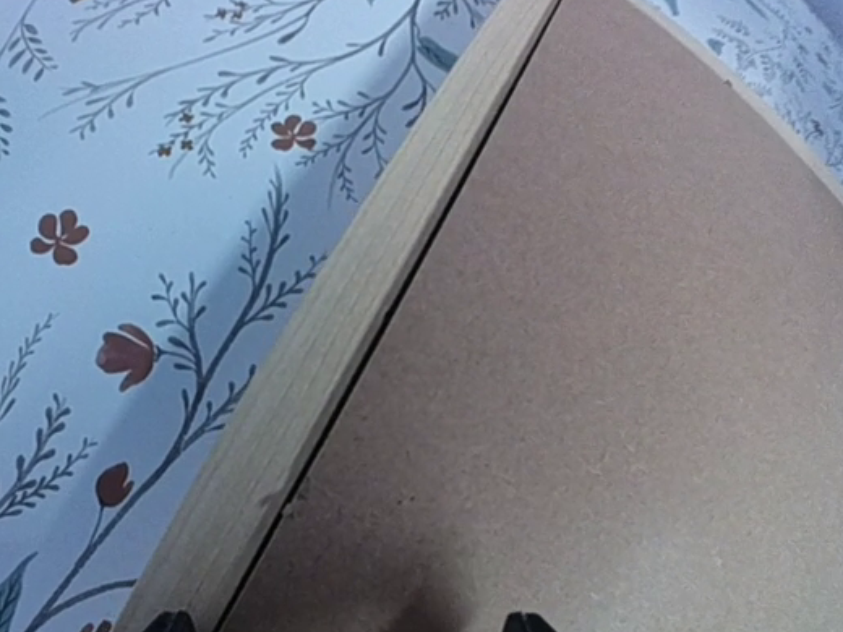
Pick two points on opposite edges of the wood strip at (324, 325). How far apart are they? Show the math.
Physical size: about 1.7 cm
Edges: (296, 309), (367, 349)
Apparent size = sqrt((367 - 296)^2 + (349 - 309)^2) = 81 px
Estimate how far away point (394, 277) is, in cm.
12.3
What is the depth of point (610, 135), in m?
0.166
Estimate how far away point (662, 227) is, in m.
0.161
